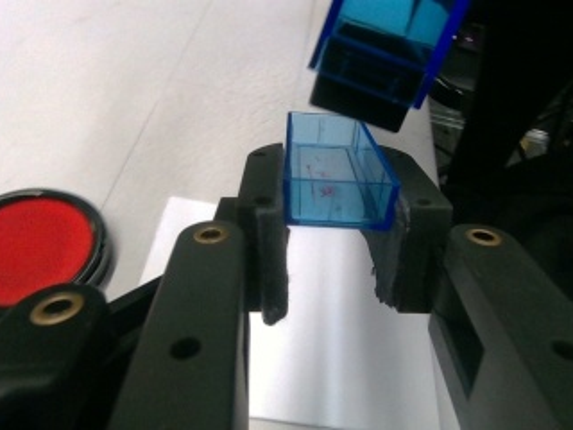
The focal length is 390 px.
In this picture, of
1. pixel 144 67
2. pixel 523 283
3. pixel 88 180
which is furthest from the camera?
pixel 144 67

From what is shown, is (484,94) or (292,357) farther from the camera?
(484,94)

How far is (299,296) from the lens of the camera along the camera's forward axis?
0.20 m

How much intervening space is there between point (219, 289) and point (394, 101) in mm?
78

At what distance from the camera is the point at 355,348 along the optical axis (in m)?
0.19

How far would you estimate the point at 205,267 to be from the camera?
6.7 centimetres

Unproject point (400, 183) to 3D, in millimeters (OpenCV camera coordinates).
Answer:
(27, -7, 91)

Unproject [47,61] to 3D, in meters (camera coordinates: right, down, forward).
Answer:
(-0.167, -0.107, 0.275)

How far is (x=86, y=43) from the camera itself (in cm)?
29.2

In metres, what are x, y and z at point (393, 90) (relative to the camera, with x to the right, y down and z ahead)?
(0.030, -0.035, 0.109)

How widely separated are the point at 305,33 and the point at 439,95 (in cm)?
51.4

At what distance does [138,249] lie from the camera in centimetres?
20.3

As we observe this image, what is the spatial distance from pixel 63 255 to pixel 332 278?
5.18 inches

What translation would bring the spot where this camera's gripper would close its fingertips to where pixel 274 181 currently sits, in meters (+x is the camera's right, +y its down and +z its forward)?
(-0.011, -0.003, -0.015)

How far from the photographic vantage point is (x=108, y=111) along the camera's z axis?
25.6cm

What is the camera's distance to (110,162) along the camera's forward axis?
233 mm

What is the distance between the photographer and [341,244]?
8.74 inches

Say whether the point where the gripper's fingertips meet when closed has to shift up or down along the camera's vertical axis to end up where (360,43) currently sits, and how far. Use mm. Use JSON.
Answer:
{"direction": "up", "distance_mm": 42}

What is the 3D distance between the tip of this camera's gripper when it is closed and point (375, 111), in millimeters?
29

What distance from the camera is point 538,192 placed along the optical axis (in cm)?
32.6

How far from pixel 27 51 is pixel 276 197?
287 mm

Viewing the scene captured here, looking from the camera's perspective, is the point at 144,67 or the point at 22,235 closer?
the point at 22,235

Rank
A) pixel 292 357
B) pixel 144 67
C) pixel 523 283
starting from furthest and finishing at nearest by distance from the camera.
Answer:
pixel 144 67 → pixel 292 357 → pixel 523 283

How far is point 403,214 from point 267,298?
0.116 ft

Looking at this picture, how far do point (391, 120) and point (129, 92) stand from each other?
220 mm

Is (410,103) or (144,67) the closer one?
(410,103)

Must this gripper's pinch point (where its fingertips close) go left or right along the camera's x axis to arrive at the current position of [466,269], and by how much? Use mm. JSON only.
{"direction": "right", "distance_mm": 23}
